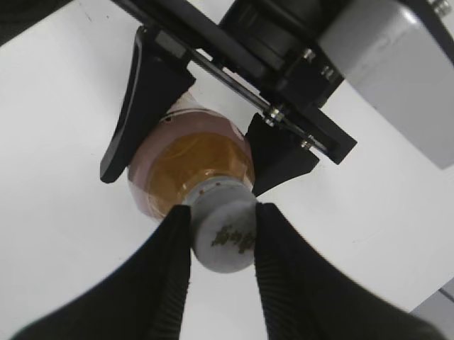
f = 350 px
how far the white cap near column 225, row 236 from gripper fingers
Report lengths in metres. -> Looks like 0.003 metres.
